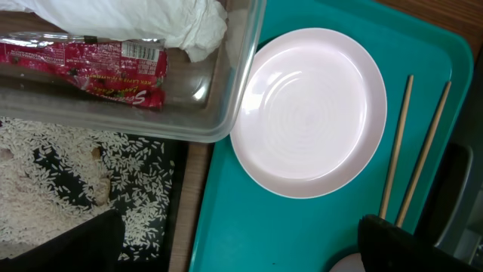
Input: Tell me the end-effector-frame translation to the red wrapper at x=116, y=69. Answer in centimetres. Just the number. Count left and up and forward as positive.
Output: (11.6, 2.9, 15.9)
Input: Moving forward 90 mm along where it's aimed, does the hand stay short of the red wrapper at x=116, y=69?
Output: yes
